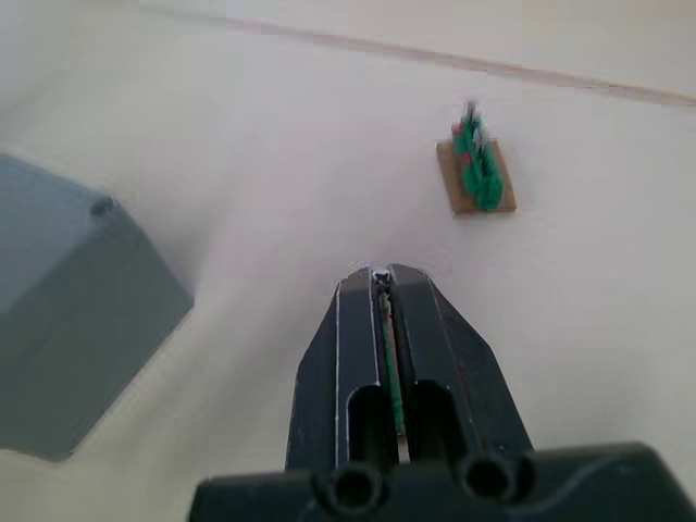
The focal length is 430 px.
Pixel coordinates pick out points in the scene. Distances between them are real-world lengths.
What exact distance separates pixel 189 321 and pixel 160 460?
46mm

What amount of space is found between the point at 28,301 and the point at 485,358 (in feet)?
0.368

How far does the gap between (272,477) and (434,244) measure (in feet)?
0.407

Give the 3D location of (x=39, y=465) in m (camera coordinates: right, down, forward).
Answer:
(-0.093, 0.063, 0.126)

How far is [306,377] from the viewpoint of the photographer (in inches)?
2.70

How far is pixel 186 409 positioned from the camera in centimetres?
13.5

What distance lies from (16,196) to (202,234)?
0.217 ft

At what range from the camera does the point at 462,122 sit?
0.191 meters

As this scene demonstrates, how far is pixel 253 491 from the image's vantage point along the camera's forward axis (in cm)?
5.3

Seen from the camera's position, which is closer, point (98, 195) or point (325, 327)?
point (325, 327)

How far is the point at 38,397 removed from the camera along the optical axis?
0.408 feet

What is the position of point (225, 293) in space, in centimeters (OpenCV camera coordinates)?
(-4.6, 1.3, 15.9)

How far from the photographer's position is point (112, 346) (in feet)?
0.458

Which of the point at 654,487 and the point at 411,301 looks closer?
the point at 654,487

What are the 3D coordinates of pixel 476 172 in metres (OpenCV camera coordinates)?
(0.053, -0.035, 0.176)

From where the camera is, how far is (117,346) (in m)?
0.141

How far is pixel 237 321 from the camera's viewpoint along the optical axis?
153mm

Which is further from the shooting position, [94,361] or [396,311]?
[94,361]

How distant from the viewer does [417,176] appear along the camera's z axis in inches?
7.41

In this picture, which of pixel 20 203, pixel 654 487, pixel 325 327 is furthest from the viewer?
pixel 20 203

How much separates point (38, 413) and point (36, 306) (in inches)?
1.52

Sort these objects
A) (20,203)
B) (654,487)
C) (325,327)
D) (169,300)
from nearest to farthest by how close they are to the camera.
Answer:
(654,487) < (325,327) < (20,203) < (169,300)

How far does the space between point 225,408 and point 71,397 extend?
4.9 centimetres
